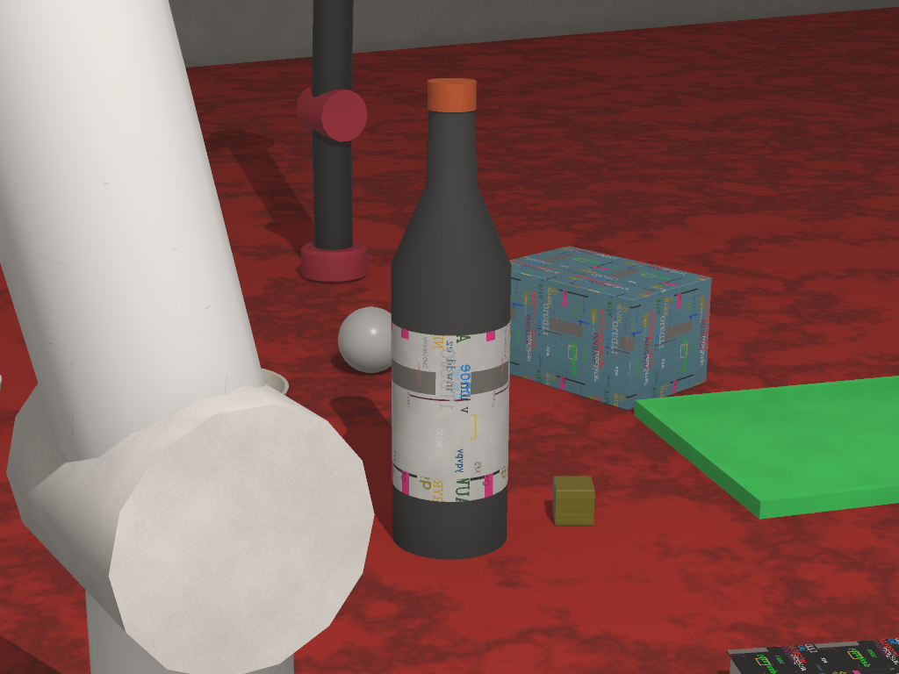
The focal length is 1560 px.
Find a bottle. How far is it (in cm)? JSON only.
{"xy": [450, 350], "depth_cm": 96.1}
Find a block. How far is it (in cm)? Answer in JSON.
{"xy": [573, 501], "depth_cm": 104.8}
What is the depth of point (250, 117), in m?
2.810
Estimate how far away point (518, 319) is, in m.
1.351
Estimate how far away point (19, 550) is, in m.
1.011
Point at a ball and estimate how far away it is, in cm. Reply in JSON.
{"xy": [367, 340], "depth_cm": 134.2}
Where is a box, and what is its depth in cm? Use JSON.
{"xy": [607, 326], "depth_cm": 127.8}
